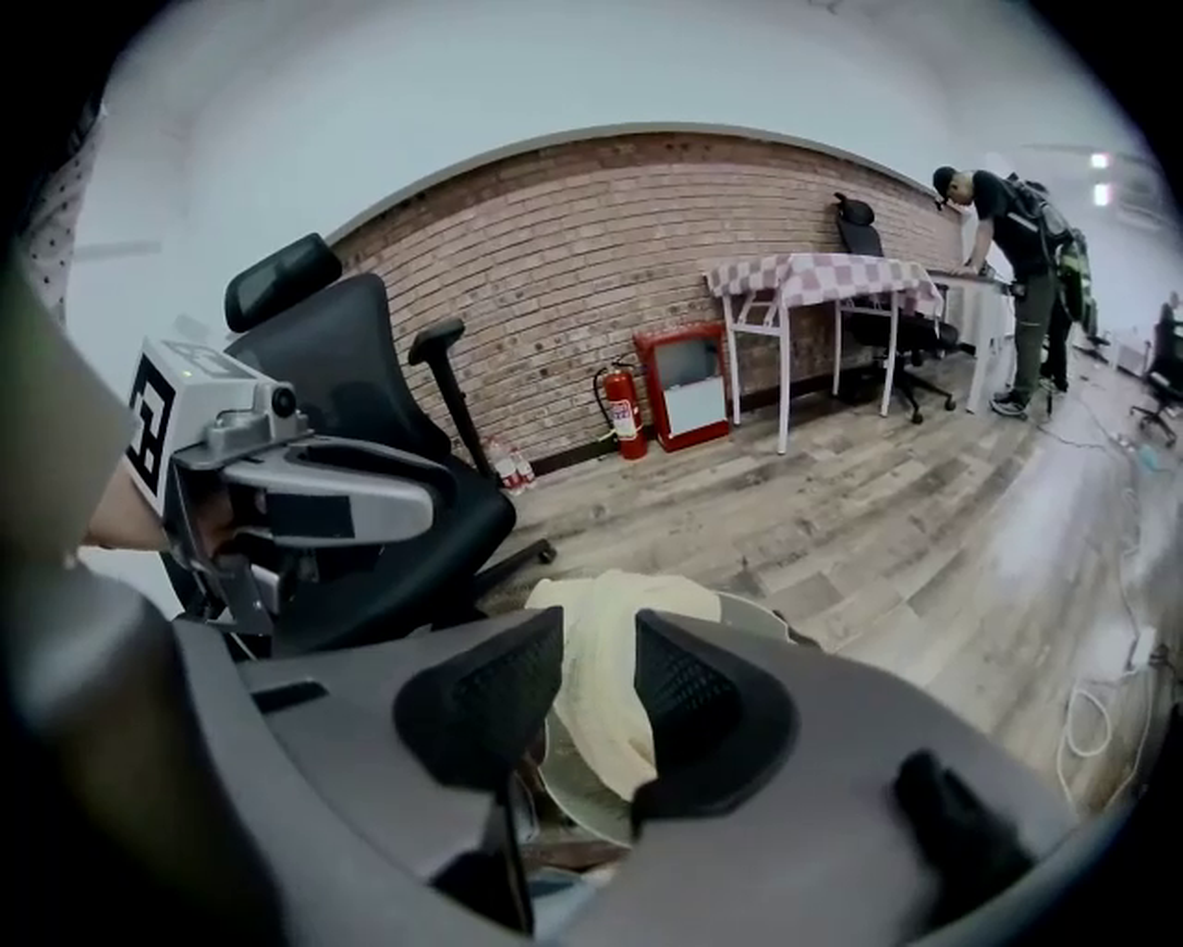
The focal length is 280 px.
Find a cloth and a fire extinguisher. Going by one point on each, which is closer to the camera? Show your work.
Cloth: pixel (803, 278), depth ≈ 59.0 cm
Fire extinguisher: pixel (621, 413), depth ≈ 125.4 cm
Depths: 59.0 < 125.4
Closer: cloth
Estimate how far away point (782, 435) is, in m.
1.030
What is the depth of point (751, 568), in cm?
71.3
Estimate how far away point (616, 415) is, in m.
1.268
